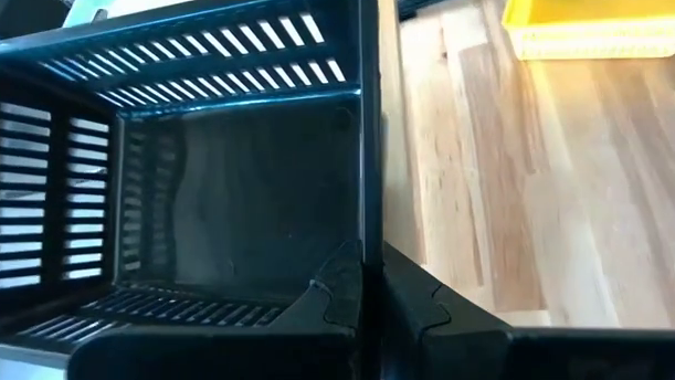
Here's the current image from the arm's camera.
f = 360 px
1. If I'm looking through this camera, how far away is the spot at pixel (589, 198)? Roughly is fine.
30 centimetres
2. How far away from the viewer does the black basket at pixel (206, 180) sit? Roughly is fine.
20 centimetres
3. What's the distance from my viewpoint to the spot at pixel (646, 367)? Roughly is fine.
4 centimetres
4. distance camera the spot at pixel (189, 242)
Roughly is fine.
20 centimetres
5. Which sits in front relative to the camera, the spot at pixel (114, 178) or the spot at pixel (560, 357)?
The spot at pixel (560, 357)
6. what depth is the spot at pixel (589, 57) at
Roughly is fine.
34 centimetres
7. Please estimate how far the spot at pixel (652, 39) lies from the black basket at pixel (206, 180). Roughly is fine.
38 centimetres
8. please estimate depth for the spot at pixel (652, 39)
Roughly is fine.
31 centimetres
